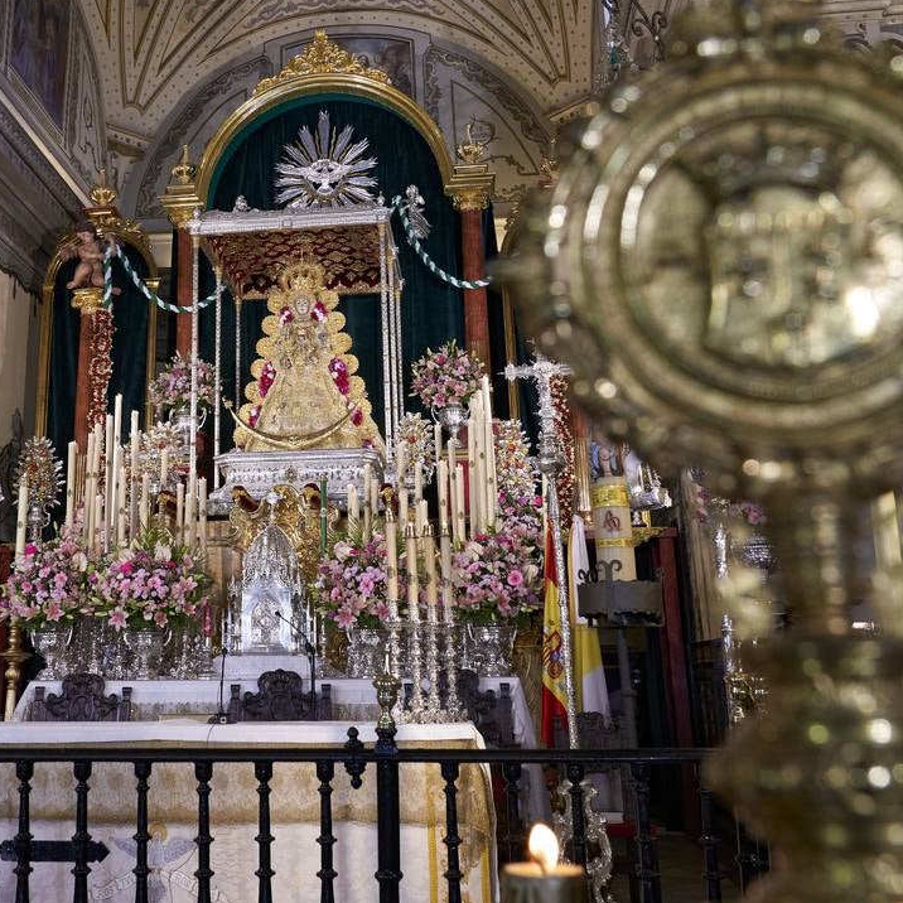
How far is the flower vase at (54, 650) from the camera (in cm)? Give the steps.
Edge pixels: (54, 624), (54, 678)
Physical size ≈ 28.2 cm
Apparent size = 678 − 624 = 54 px
Focal length ≈ 1120 px
Depth = focal length × physical size ÷ apparent size = 1120 × 28.2 ÷ 54 = 584.9 cm
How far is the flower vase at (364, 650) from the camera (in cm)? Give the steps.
Edge pixels: (366, 627), (366, 677)
Physical size ≈ 27.1 cm
Apparent size = 677 − 627 = 50 px
Depth = focal length × physical size ÷ apparent size = 1120 × 27.1 ÷ 50 = 607.0 cm
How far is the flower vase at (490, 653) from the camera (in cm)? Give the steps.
Edge pixels: (460, 633), (514, 633)
Physical size ≈ 29.3 cm
Apparent size = 514 − 460 = 54 px
Depth = focal length × physical size ÷ apparent size = 1120 × 29.3 ÷ 54 = 607.7 cm
